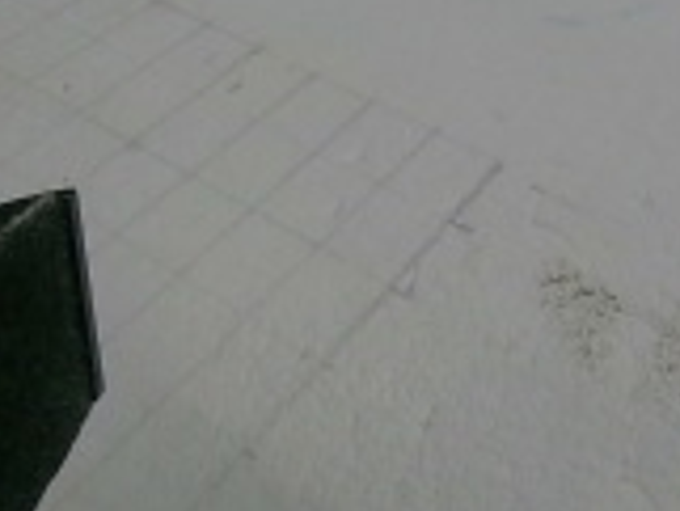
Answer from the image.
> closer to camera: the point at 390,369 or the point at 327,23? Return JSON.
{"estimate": "point at 390,369"}
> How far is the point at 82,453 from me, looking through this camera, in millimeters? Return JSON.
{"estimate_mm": 176}
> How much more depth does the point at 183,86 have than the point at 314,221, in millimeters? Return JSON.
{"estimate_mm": 33}
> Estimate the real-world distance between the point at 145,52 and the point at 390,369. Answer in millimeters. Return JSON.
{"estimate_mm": 123}
